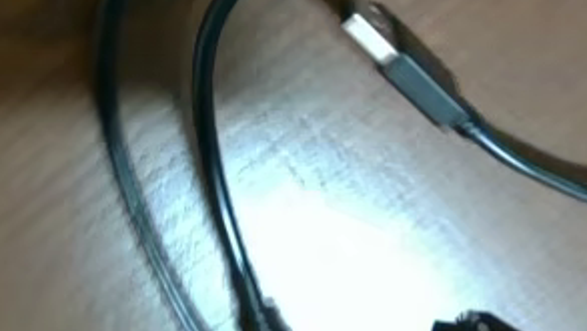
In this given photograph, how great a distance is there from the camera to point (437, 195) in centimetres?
16.4

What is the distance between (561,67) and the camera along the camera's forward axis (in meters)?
0.164

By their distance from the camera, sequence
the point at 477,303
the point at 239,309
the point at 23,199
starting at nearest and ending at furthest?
1. the point at 23,199
2. the point at 239,309
3. the point at 477,303

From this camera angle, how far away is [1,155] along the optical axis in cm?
12.8

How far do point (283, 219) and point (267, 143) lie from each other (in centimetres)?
1.9

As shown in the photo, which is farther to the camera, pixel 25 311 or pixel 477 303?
pixel 477 303

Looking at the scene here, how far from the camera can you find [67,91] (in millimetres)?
129

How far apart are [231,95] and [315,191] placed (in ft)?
0.102

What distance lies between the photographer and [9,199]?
0.432 feet

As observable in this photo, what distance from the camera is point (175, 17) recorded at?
13.1 cm

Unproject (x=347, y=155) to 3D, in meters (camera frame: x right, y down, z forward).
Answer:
(0.012, -0.003, 0.154)

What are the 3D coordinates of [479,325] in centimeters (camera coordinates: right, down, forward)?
(2.5, 2.2, 9.5)

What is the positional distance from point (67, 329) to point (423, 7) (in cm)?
10.8

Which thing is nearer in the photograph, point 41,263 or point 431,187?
point 41,263

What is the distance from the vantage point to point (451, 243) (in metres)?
0.170

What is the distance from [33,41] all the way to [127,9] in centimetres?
2.0

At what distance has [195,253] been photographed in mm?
149

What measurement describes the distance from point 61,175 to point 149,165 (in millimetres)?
19

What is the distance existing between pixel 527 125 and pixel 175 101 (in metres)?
0.086

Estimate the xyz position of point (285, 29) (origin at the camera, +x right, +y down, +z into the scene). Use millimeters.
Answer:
(-2, -29, 139)

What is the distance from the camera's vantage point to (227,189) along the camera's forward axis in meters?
0.146

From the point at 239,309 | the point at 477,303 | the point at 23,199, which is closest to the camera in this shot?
the point at 23,199
